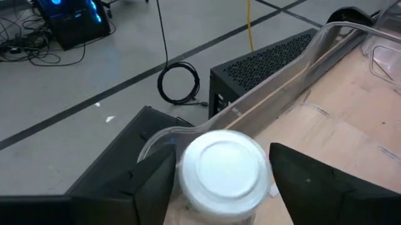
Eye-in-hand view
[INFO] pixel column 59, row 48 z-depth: 179.1 centimetres.
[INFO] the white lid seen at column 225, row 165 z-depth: 9.6 centimetres.
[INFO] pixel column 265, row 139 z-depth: 23.5 centimetres.
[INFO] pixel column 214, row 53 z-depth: 174.8 centimetres.
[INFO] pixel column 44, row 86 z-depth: 150.2 centimetres.
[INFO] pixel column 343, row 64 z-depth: 32.8 centimetres.
